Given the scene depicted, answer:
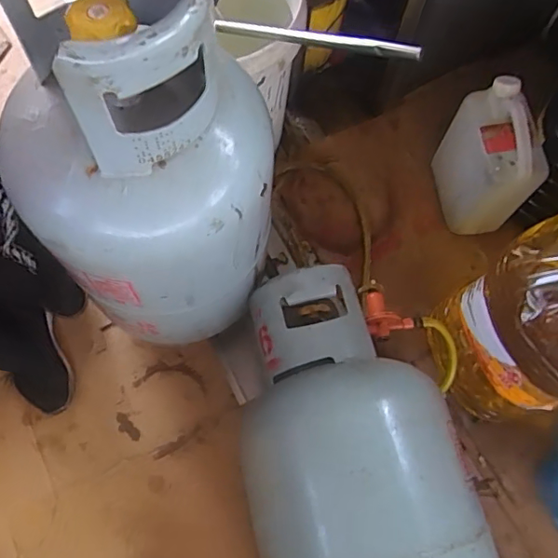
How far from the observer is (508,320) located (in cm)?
71.5

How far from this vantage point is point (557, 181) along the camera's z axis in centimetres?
94.6

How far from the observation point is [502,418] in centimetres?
92.5

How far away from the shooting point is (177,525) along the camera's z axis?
0.873 meters

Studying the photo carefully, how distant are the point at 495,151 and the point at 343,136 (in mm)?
387

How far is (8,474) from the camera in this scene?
91.3 cm

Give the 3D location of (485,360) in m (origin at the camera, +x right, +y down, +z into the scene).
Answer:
(0.323, 0.126, 0.820)

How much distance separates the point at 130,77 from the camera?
1.321 feet

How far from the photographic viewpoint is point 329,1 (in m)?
1.043

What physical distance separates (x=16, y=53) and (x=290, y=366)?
1.035 meters

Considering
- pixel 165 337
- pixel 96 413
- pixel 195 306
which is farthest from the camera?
pixel 96 413

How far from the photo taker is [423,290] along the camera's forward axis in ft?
3.518

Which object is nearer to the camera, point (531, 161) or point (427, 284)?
point (531, 161)

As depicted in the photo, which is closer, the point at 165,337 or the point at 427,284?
the point at 165,337

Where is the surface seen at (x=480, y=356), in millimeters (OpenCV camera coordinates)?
(323, 124, 843)

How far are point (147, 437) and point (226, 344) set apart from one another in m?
0.221

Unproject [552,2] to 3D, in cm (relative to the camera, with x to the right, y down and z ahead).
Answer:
(63.7, -64.4, 120.7)

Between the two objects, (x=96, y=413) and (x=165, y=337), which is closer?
(x=165, y=337)

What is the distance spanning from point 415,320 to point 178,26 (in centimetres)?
60.8

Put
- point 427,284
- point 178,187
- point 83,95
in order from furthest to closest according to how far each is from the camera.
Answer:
1. point 427,284
2. point 178,187
3. point 83,95

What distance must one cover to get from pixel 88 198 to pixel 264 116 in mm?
224

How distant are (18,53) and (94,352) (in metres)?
0.770

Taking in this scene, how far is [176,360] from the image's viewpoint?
38.96 inches
